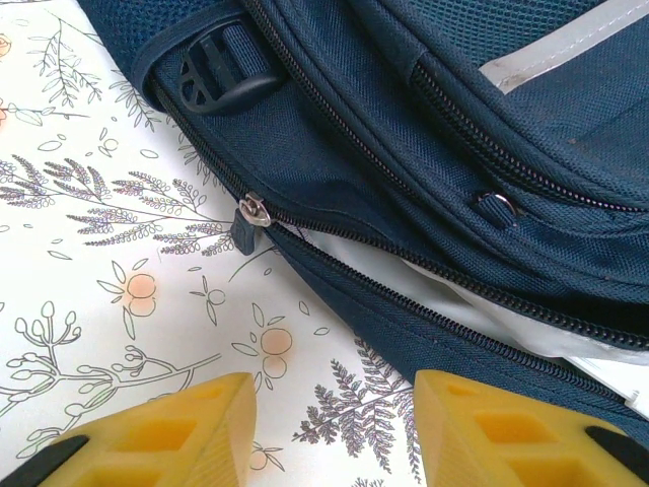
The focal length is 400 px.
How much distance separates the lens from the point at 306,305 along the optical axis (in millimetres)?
170

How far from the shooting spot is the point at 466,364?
0.138m

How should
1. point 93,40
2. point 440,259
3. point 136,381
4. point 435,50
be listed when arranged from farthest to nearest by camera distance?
point 93,40
point 136,381
point 440,259
point 435,50

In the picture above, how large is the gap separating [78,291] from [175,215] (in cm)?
4.7

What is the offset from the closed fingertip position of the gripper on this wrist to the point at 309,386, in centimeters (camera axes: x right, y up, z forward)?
(-0.9, -2.2, 6.4)

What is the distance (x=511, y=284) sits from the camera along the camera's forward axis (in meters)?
0.112

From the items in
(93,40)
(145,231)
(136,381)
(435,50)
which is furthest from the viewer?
(93,40)

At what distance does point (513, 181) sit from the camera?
100 millimetres

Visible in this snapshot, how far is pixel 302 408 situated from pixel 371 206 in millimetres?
84

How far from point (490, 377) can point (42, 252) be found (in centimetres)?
17.5

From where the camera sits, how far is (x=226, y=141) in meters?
0.145

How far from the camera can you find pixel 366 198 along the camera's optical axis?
0.127 m

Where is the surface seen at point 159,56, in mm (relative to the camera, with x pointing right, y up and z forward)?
(-62, 70, 145)

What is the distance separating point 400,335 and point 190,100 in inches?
4.50

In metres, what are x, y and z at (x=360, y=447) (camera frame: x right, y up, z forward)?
(0.013, -0.080, 0.154)

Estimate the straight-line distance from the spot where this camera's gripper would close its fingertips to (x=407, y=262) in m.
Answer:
0.048

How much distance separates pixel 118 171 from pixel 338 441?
0.477 ft

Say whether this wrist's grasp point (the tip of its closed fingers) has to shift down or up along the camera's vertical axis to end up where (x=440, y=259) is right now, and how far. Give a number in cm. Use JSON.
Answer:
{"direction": "up", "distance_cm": 3.0}

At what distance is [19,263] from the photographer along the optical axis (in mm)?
149

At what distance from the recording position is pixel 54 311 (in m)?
0.146

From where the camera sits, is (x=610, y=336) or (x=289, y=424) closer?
(x=610, y=336)

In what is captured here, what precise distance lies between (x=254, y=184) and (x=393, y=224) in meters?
0.054

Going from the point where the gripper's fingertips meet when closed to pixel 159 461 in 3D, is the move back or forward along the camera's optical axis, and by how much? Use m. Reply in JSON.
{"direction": "back", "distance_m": 0.035}

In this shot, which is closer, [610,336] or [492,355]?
[610,336]

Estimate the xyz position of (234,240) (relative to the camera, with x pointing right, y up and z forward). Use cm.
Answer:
(-4.0, 0.1, 17.1)

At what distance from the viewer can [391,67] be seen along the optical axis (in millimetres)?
109
